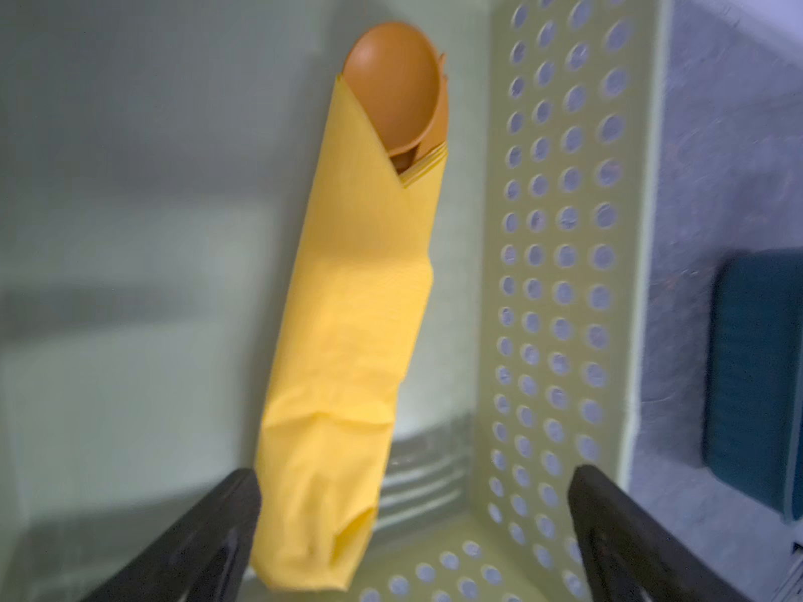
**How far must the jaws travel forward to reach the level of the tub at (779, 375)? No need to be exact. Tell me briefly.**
Estimated 160 millimeters.

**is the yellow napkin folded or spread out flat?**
it's folded up into a long narrow pouch.

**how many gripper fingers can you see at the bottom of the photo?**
there are two gripper fingers.

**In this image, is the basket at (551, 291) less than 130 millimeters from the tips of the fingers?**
Yes

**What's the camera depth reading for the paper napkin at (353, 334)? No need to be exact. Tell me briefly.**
133 millimeters, roughly.

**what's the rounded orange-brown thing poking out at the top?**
it looks like the bowl of a spoon.

